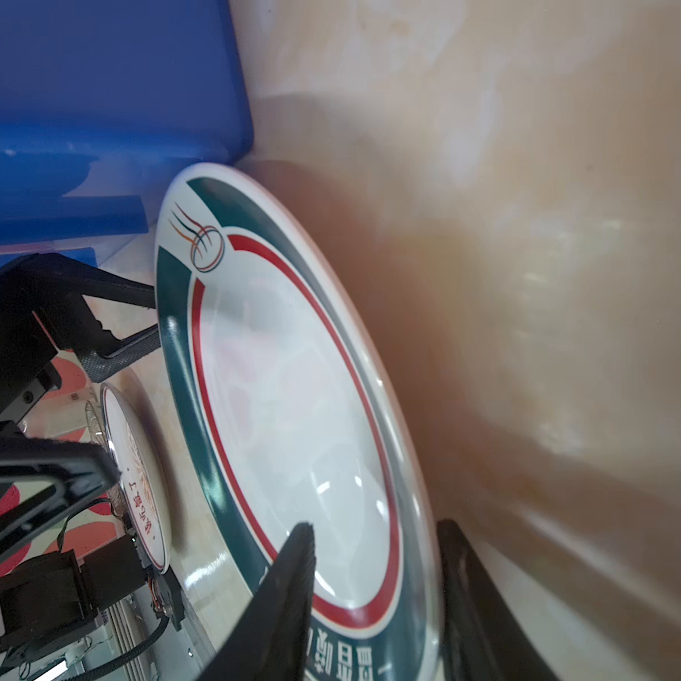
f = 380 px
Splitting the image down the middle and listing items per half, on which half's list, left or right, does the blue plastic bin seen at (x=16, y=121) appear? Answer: left
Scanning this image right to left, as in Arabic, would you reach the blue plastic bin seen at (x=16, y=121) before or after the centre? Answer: after
